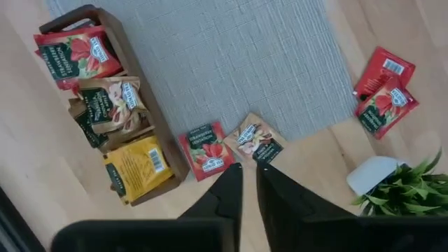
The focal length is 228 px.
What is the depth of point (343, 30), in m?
0.32
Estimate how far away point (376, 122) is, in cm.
33.2
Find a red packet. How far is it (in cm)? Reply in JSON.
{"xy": [70, 52], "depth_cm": 26.5}
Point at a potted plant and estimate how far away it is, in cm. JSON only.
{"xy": [402, 189], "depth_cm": 24.7}
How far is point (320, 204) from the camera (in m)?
0.06
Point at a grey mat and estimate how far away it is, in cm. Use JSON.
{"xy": [231, 63], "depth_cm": 32.5}
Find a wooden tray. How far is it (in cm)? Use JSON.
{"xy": [143, 98], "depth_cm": 28.7}
